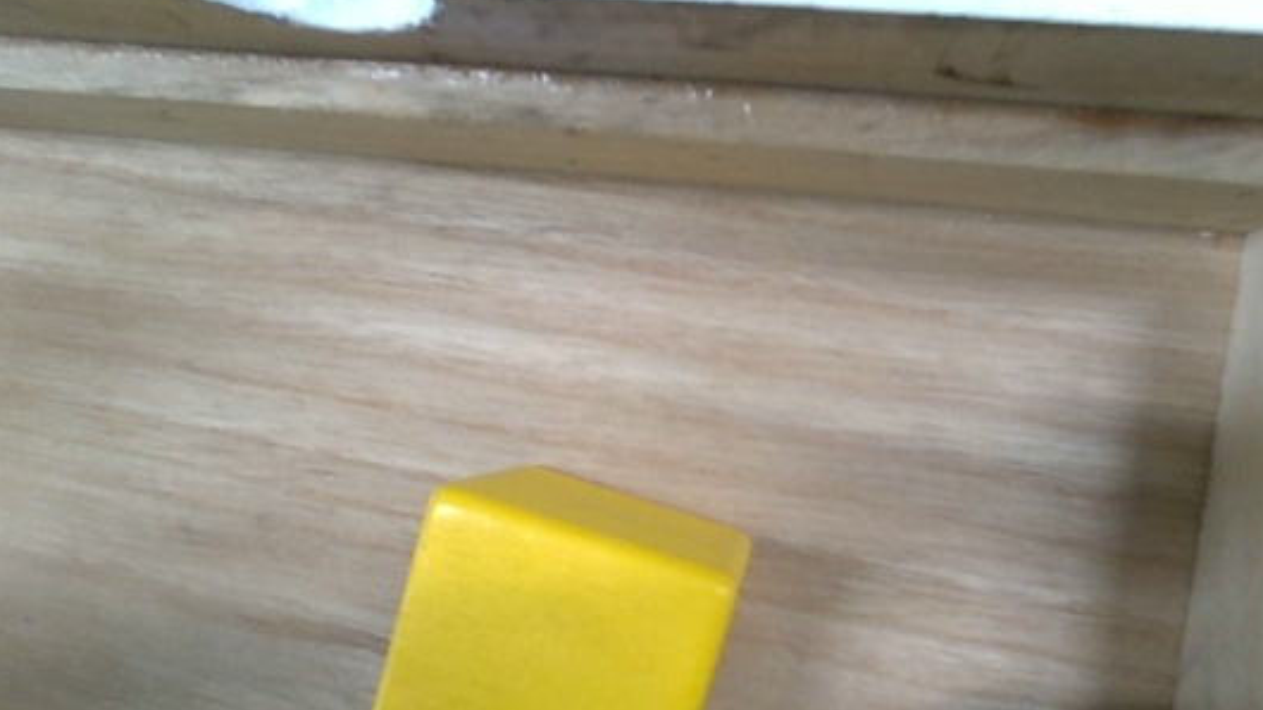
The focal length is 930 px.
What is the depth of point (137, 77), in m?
0.157
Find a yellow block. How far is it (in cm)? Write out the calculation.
Location: (568, 608)
Edge pixels: (401, 615), (702, 706)
Apparent size = √((702 − 401)² + (706 − 615)²) = 314 px
Actual size ≈ 4.8 cm
Distance = focal length × actual size ÷ apparent size = 930 × 4.8 ÷ 314 = 14.2 cm
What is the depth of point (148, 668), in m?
0.213
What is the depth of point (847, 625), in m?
0.189
